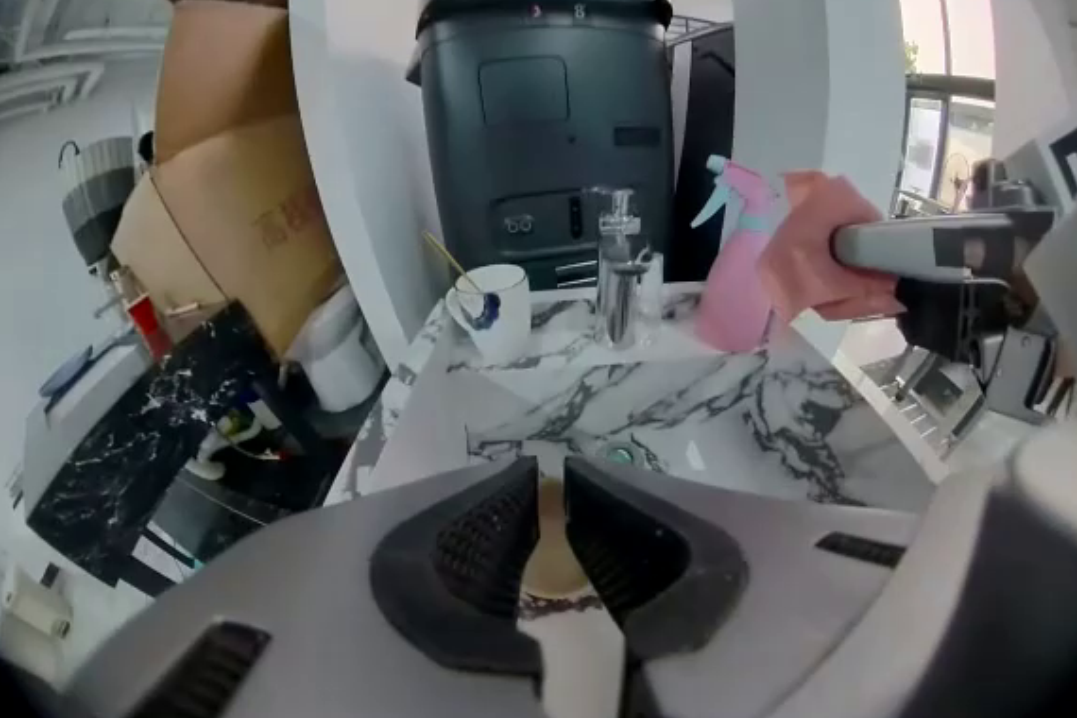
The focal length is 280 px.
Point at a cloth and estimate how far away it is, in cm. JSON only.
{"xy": [803, 276], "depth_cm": 14.5}
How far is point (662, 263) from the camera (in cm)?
28.7
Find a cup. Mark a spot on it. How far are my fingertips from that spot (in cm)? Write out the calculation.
Where the fingertips would meet: at (574, 450), depth ~ 11.0 cm
Cup: at (501, 337), depth ~ 29.6 cm
Ahead = object depth - fingertip depth = 29.6 - 11.0 = 18.6 cm
Right of the fingertips ~ -6.3 cm
Down from the fingertips ~ -3.5 cm
Total distance = sqrt(ahead**2 + right**2 + down**2) = sqrt(18.6**2 + (-6.3)**2 + (-3.5)**2) = 19.9 cm
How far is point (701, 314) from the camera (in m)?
0.327
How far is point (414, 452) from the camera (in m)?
0.219
